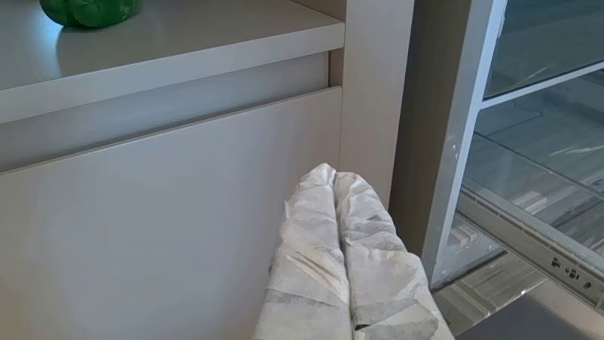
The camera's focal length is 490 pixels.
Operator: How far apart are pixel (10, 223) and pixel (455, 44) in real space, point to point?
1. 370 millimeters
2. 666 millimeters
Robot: 1
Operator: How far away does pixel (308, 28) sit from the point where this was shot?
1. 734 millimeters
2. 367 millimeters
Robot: 2
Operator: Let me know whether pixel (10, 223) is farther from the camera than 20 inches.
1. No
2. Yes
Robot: 1
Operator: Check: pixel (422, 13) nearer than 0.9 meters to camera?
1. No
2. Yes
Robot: 2
